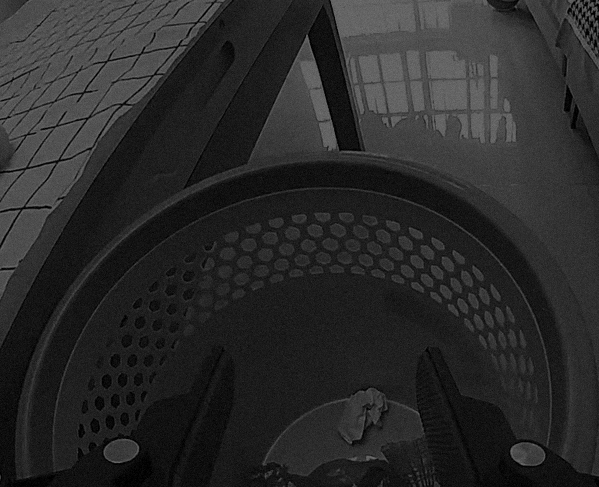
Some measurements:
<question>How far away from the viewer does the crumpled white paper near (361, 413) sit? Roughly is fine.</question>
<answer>The depth is 393mm.</answer>
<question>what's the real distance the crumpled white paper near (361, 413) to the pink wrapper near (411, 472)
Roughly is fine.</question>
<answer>About 76mm, straight-line.</answer>
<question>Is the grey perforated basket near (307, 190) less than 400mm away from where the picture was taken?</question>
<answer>Yes</answer>
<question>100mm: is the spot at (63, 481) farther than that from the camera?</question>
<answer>No</answer>
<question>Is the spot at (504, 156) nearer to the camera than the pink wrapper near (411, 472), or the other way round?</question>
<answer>The pink wrapper near (411, 472) is nearer the lens.</answer>
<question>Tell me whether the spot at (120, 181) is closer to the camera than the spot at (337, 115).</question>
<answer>Yes</answer>
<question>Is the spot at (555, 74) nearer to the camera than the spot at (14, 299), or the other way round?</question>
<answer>The spot at (14, 299) is nearer.</answer>
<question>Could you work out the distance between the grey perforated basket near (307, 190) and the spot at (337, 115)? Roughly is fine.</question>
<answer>Approximately 851mm.</answer>
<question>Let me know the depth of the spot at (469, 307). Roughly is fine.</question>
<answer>It's roughly 250mm from the lens.</answer>
